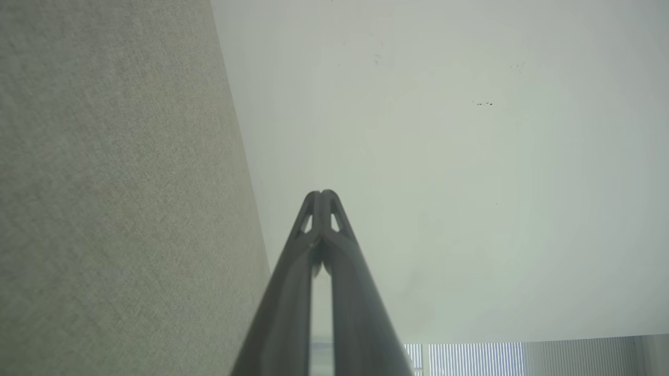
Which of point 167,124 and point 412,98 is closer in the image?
point 167,124

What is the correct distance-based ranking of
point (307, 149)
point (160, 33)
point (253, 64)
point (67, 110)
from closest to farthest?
point (67, 110) → point (160, 33) → point (253, 64) → point (307, 149)

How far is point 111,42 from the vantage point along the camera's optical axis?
0.507 feet

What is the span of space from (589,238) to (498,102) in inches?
28.64

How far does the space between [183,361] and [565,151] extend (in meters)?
0.928

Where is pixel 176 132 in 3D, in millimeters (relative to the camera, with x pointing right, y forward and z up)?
(-136, 222, 42)

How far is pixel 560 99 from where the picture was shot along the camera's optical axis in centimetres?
58.8

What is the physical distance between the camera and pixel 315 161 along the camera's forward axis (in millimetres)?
658

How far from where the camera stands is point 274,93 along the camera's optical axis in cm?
56.0

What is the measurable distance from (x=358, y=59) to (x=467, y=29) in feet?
0.738

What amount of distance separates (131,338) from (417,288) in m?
0.985

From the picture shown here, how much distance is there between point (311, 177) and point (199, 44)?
0.447 m

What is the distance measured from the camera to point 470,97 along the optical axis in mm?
580

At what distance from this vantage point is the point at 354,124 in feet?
1.986

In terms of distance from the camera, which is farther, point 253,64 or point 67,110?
point 253,64

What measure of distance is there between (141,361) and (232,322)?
0.552ft

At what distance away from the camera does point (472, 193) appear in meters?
0.741

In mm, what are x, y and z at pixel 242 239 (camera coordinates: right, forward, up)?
(-134, 382, -90)

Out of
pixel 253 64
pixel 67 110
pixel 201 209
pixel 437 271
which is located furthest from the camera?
pixel 437 271

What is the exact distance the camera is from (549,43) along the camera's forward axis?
0.515 metres

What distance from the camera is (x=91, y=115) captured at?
5.60 inches

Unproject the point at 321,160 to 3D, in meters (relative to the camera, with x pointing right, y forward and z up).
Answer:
(-0.027, 0.657, 0.051)

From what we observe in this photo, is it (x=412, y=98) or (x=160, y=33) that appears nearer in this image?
(x=160, y=33)
